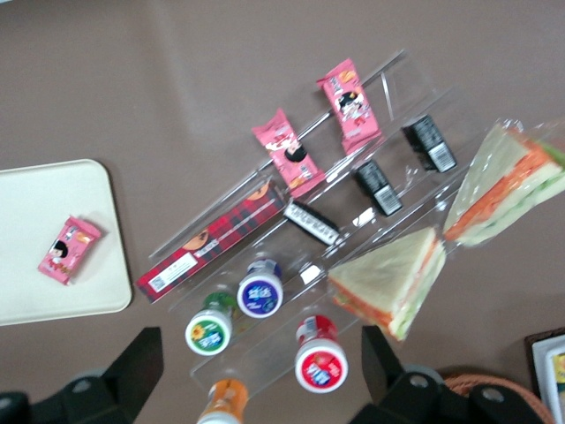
fingertip line-up move for the sandwich (mm; count right and down as positive): (232, -61)
